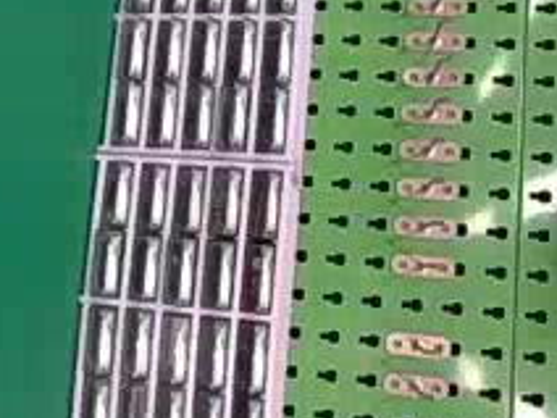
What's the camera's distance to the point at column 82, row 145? The z-distance from the camera to the point at column 82, row 145 is 60.4 cm.
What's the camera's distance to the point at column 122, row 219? The z-distance from the camera to the point at column 122, row 219 is 62.1 cm.
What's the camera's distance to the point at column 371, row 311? The z-distance from the camera to the point at column 371, row 311 is 73.0 cm.
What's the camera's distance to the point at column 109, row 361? The z-distance from the camera to the point at column 109, row 361 is 60.5 cm.
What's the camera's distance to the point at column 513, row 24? The z-distance from the camera to the point at column 513, row 24 is 75.6 cm.
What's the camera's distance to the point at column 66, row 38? The z-distance from the camera to the point at column 66, row 38 is 55.9 cm.
